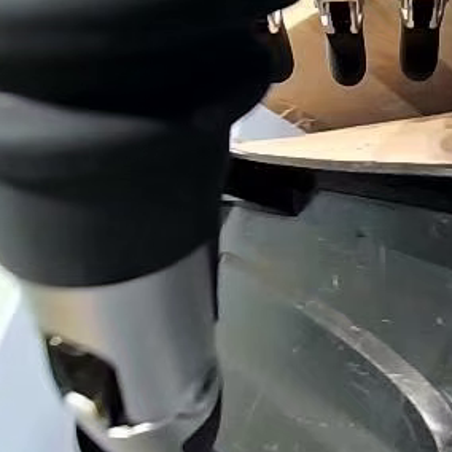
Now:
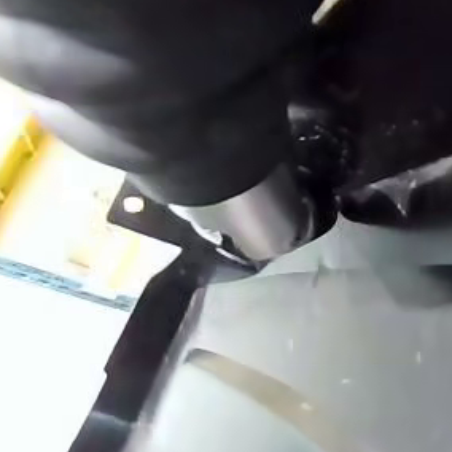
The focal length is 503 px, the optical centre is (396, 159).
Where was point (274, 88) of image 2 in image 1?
on the gripper
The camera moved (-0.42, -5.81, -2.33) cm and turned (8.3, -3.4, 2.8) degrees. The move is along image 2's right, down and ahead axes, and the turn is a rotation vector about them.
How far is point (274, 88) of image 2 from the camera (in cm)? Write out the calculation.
Match in image 1: it moves with the camera, so can't triangulate
Depth by eye ≈ 9.7 cm
